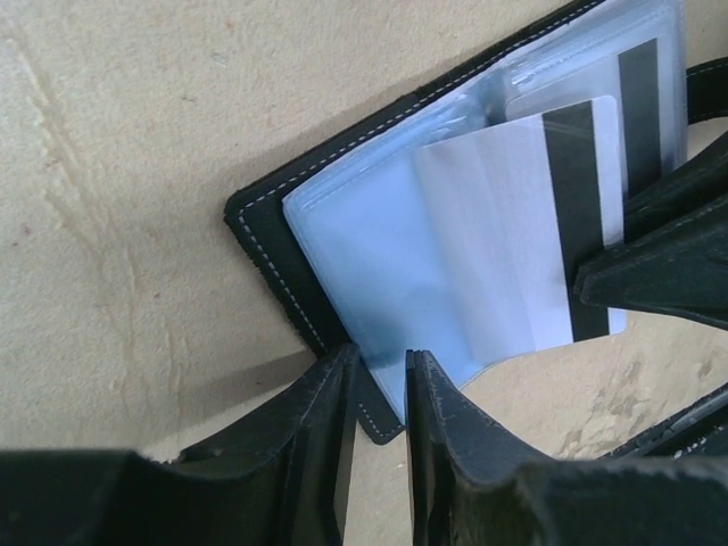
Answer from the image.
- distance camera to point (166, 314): 13 centimetres.
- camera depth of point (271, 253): 13 centimetres.
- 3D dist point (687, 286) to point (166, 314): 14 centimetres.
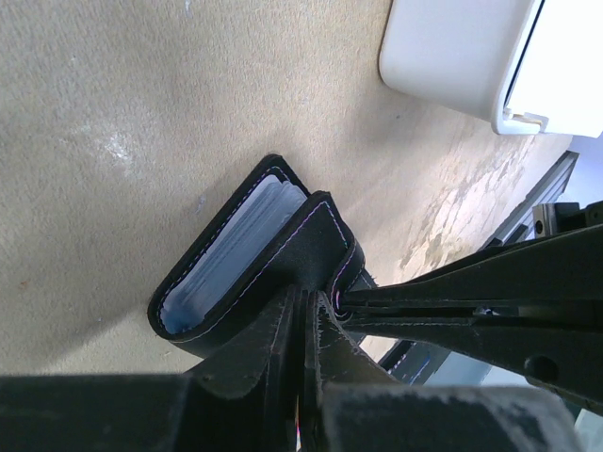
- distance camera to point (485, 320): 13 centimetres.
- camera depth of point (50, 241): 11 centimetres.
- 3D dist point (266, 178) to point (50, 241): 7 centimetres.
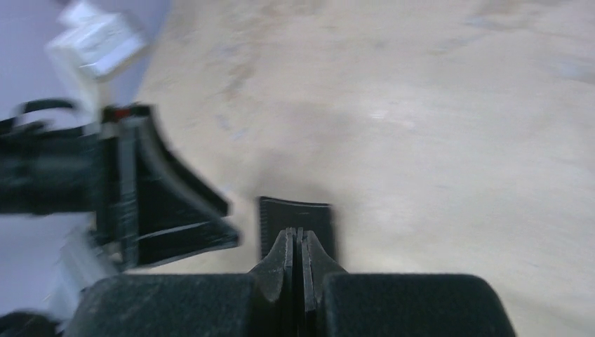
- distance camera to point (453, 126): 23 centimetres.
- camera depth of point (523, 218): 19 centimetres.
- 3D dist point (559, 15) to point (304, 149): 22 centimetres.
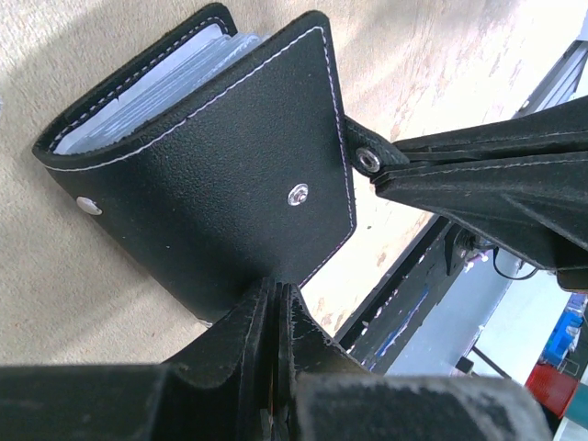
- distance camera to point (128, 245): 11 centimetres.
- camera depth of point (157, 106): 11 centimetres.
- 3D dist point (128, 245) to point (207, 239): 2 centimetres.
